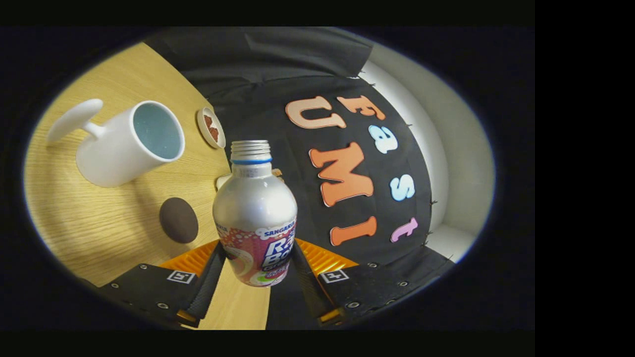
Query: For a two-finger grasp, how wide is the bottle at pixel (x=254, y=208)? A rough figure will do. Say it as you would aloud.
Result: Fifty-nine millimetres.
